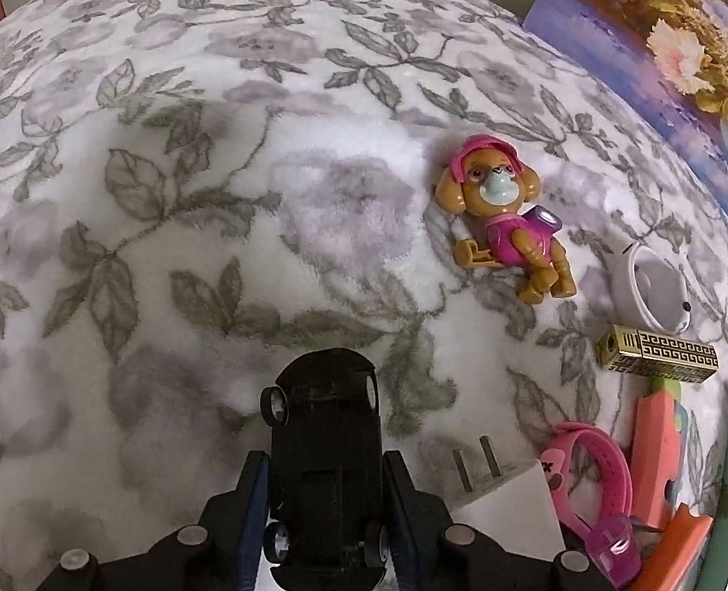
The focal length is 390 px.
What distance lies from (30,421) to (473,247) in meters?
0.20

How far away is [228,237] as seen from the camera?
15.0 centimetres

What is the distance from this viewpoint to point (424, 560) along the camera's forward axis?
0.07m

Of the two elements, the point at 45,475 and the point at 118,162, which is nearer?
the point at 45,475

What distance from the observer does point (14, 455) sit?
0.315 ft

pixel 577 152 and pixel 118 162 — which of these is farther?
pixel 577 152

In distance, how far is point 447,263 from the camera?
0.17m

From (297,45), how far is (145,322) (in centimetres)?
19.9

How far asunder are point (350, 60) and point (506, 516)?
0.827 ft

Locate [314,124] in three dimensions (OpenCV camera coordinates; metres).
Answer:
(-0.022, -0.087, 0.182)

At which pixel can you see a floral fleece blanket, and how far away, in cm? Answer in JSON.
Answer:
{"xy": [80, 230], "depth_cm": 13.7}

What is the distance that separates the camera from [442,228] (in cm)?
17.5

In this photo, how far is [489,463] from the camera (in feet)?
0.46

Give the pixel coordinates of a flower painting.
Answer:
(705, 83)

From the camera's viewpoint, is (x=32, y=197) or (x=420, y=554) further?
(x=32, y=197)

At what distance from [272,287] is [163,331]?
0.146 feet

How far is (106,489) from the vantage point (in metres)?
0.10

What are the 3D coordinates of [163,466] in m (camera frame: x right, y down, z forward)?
(-0.068, 0.057, 0.112)

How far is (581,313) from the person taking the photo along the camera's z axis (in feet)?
0.59
